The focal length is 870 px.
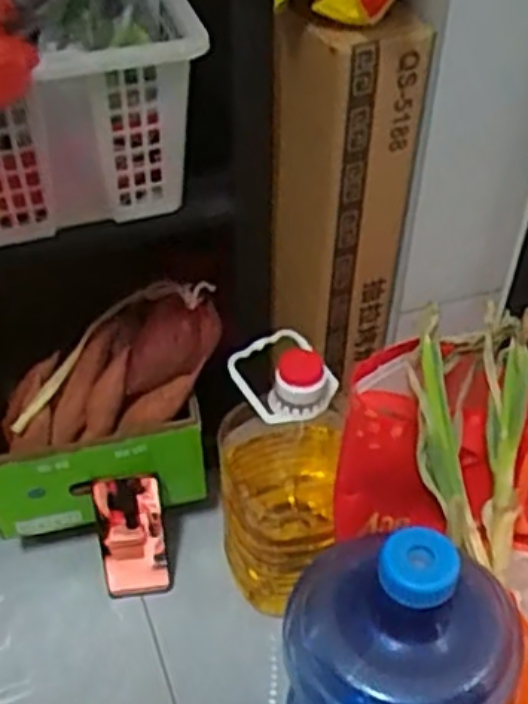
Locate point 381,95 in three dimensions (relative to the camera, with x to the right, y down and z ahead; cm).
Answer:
(9.9, -21.2, 76.0)

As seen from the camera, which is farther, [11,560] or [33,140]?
[11,560]

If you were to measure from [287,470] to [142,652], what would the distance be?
0.288 m

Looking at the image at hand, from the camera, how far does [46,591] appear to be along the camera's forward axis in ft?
3.475

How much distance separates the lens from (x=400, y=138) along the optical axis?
793mm

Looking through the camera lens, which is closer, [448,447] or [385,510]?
[448,447]

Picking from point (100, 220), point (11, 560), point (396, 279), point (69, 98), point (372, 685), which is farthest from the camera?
point (11, 560)

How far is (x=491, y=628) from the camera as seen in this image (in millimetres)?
655

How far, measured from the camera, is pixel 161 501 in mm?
1006

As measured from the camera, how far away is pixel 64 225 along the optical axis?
2.700ft

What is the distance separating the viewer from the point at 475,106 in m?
0.801

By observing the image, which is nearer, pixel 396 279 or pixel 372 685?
pixel 372 685

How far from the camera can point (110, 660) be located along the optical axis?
1031mm

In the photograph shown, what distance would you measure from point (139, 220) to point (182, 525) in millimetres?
436

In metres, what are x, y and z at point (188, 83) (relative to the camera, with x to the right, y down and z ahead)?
(-0.061, -0.214, 0.740)

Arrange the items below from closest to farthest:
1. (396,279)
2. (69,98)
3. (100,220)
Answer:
(69,98) → (100,220) → (396,279)

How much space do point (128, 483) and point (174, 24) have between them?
1.548ft

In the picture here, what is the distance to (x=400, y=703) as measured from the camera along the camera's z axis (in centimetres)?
63.7

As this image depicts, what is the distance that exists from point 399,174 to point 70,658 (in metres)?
0.691

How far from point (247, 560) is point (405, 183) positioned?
1.384 feet

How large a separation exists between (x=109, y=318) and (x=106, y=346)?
0.110 ft

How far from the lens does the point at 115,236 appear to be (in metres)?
0.852

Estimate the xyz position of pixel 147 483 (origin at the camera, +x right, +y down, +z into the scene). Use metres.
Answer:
(-0.132, 0.151, 0.979)
